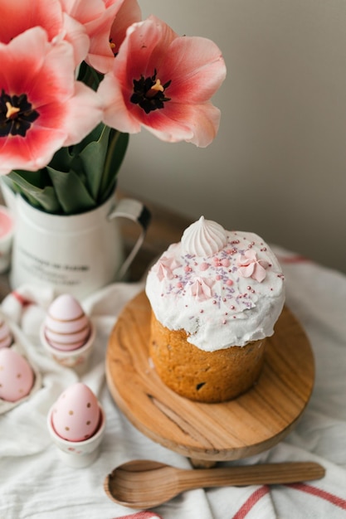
Tell me the width of the decorated easter egg @ (76, 413) in the real world. A rough figure will do. Write numbers in words.
Answer: four centimetres
Confirm or deny: the easter panettone cake @ (212, 311) is wider than 24 centimetres. True or false?
Answer: false
Any idea how wide the wooden cake stand @ (201, 419) is? A rough figure will do. Write numbers in words.
Answer: eighteen centimetres
Tell me if the spoon handle @ (251, 475) is wider than 3 centimetres. True or false?
Answer: false
How long would the spoon handle @ (251, 475) be if I held it up to a ruler? A rough figure will do. Write numbers in words.
Answer: thirteen centimetres
